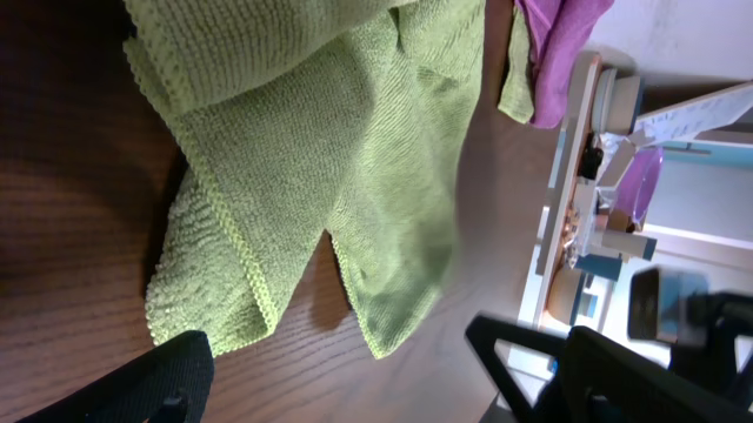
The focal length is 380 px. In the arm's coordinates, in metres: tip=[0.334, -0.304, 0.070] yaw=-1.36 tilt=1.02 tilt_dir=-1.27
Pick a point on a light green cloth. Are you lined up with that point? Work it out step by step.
Light green cloth: pixel (515, 99)
Going straight down, the gripper lands at: (211, 273)
Offset right in the picture ≈ 0.378 m
Offset up in the picture ≈ 0.028 m
Picture right, in the arm's axes = (cos(yaw), sin(yaw)) = (cos(-1.36), sin(-1.36)) = (0.209, -0.978)
Picture up, in the arm's axes = (-sin(yaw), cos(yaw)) = (0.978, 0.209)
Move = offset right × picture right + offset up × picture up = 0.378 × (0.209, -0.978) + 0.028 × (0.978, 0.209) = (0.106, -0.364) m
New position = tip + move = (0.334, -0.304) + (0.106, -0.364) = (0.440, -0.668) m
Distance to move = √(0.106² + (-0.364)²) = 0.379 m
Lined up (within 0.02 m)? 0.379 ≥ 0.02, so no
